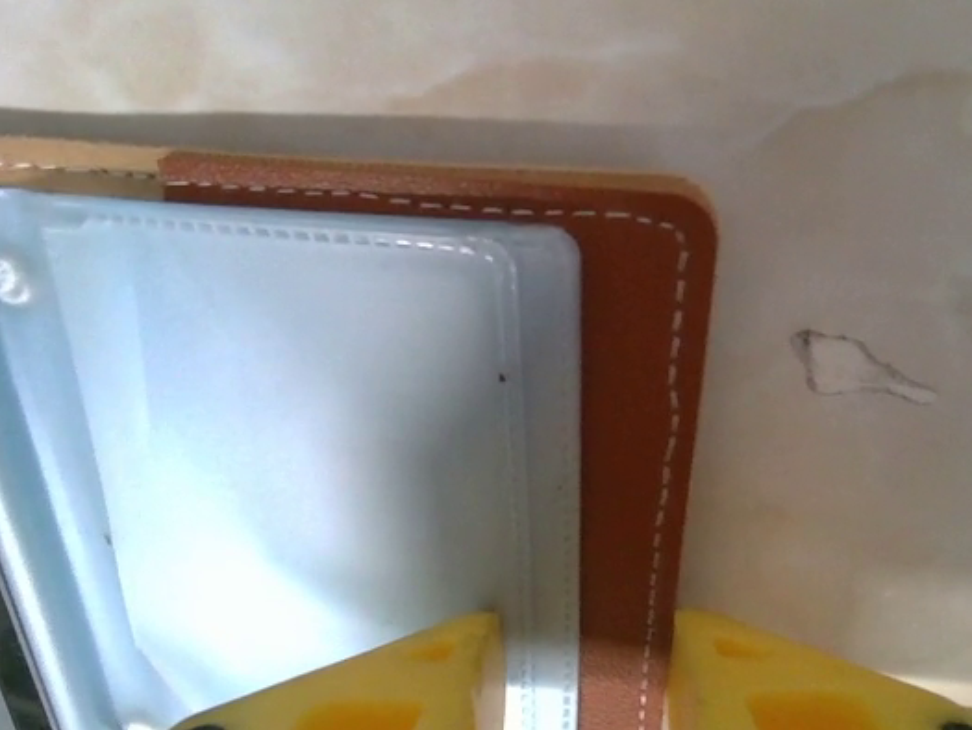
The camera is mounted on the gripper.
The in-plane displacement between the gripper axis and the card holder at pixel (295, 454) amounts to 3.6 cm left and 2.4 cm up.
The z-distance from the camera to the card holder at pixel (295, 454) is 8.9 cm.
